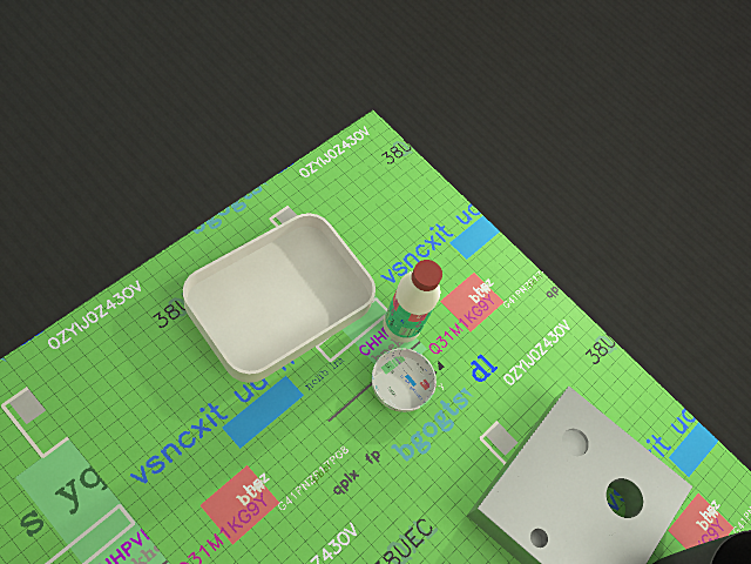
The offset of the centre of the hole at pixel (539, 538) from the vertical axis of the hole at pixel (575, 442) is 4.4 inches.
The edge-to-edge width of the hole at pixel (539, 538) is 0.7 inches.
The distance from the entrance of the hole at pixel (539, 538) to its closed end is 0.7 inches.
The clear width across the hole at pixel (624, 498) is 1.6 inches.
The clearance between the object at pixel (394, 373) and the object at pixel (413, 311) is 0.6 inches.
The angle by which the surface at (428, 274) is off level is 0 degrees.
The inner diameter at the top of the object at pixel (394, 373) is 2.7 inches.
